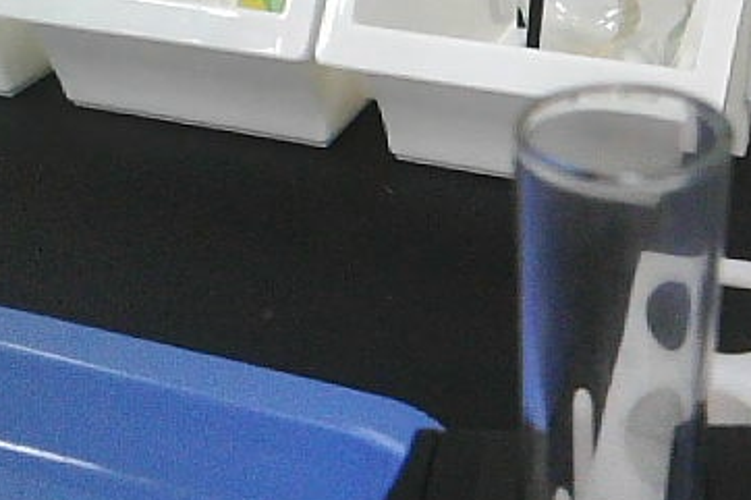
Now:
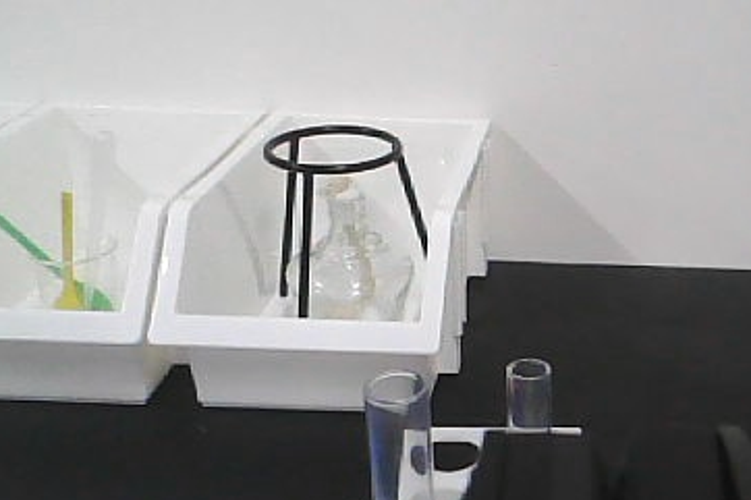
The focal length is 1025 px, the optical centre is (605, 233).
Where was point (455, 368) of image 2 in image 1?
[741, 149]
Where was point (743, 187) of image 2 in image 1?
out of view
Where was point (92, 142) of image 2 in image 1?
out of view
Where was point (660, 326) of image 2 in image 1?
out of view
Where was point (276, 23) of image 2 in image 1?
out of view
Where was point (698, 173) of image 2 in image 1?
out of view
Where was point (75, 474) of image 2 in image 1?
[217, 230]
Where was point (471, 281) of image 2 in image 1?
out of view
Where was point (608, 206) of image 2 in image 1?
out of view
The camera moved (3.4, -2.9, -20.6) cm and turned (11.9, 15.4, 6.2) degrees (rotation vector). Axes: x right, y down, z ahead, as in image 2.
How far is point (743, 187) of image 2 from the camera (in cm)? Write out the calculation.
Same point in image 1: out of view, so can't triangulate
Estimated depth ≈ 76.8 cm
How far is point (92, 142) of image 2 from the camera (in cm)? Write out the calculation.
Same point in image 1: out of view, so can't triangulate
Estimated depth ≈ 74.0 cm
